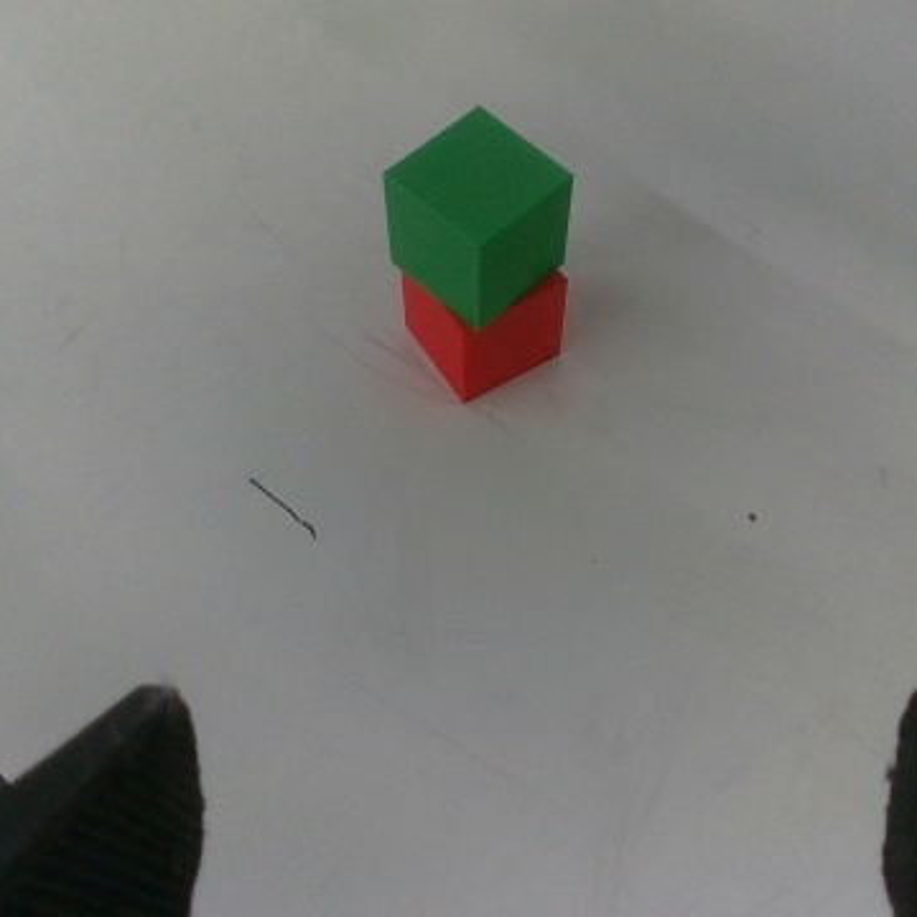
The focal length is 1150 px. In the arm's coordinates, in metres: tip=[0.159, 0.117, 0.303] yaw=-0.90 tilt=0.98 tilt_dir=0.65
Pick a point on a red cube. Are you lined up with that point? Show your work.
Red cube: pixel (492, 345)
Where the gripper would land if it went straight down: below the image
Gap right in the image ≈ 0.004 m
Gap up in the image ≈ 0.265 m
Image right, in the arm's axes = (cos(yaw), sin(yaw)) = (cos(-0.90), sin(-0.90)) = (0.622, -0.783)
Image up, in the arm's axes = (-sin(yaw), cos(yaw)) = (0.783, 0.622)
Move = gap right × image right + gap up × image up = 0.004 × (0.622, -0.783) + 0.265 × (0.783, 0.622) = (0.210, 0.162) m
Target = tip + move = (0.159, 0.117) + (0.210, 0.162) = (0.369, 0.279) m
Length of the move = √(0.210² + 0.162²) = 0.265 m
Lined up (within 0.02 m)? 0.265 ≥ 0.02, so no
